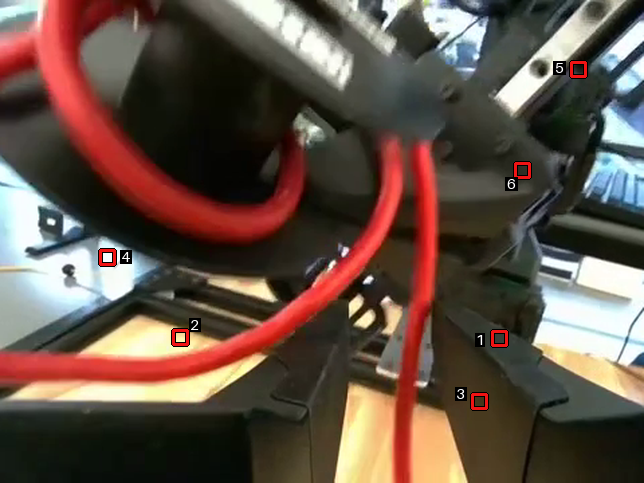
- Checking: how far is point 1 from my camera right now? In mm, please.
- 78 mm
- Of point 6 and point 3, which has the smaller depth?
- point 3
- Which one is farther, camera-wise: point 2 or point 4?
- point 4
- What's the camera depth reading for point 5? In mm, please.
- 138 mm
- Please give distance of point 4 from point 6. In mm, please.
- 2628 mm
